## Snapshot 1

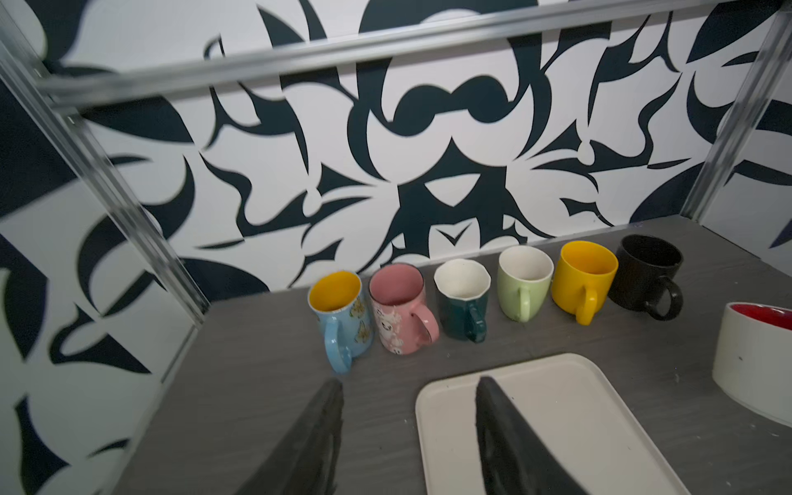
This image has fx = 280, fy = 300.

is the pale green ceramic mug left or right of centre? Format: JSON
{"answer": "right"}

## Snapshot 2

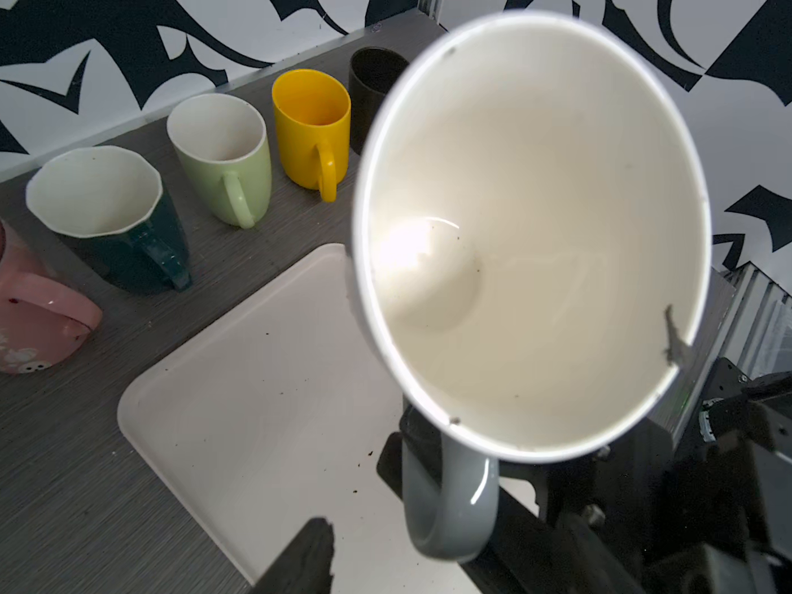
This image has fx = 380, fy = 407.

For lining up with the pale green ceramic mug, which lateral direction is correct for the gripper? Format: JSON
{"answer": "left"}

